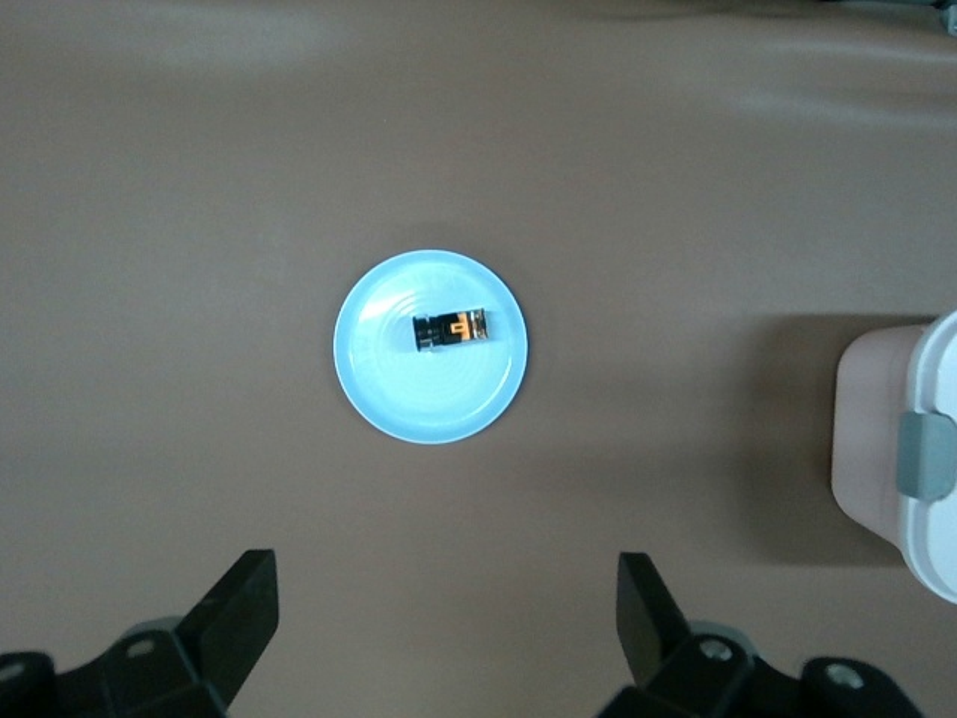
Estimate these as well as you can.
Q1. how far is the blue plate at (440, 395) in front of gripper along the direction its pointing
Give it in centimeters. Just the number.
A1. 40.9

Q2. Gripper needs to go left or right to reach the blue plate?
A2. left

